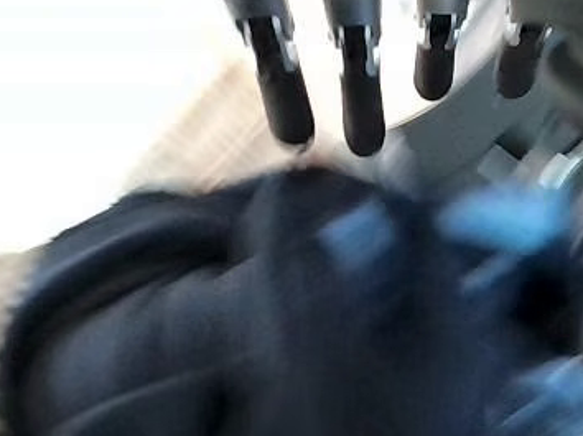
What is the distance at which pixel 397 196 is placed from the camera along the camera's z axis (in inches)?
7.29

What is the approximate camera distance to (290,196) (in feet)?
0.588

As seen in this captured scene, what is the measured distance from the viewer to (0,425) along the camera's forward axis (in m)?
0.188

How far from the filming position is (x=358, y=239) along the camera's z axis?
0.545 feet

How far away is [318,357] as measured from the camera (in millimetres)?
138

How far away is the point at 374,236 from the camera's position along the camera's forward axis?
16.8 centimetres

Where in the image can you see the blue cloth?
(295, 367)

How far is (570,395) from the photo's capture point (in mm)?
158

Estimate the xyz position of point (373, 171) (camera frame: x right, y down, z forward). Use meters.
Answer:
(0.033, -0.018, 0.203)

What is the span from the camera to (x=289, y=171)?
0.638 ft
